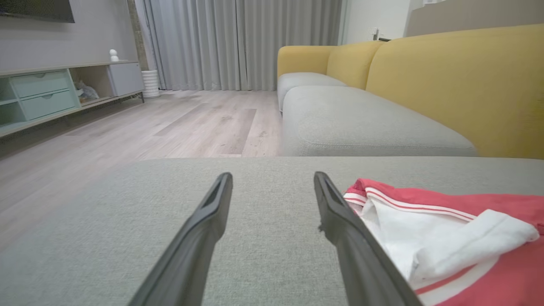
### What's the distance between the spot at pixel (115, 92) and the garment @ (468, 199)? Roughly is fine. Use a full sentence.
From the spot at pixel (115, 92) to the garment @ (468, 199) it is 2.8 metres.

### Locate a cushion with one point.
(106, 221)

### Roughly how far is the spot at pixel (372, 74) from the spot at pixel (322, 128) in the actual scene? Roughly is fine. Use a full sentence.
The vector from the spot at pixel (372, 74) to the spot at pixel (322, 128) has a length of 1.1 metres.

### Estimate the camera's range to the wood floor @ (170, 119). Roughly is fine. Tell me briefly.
The depth of the wood floor @ (170, 119) is 2.0 metres.

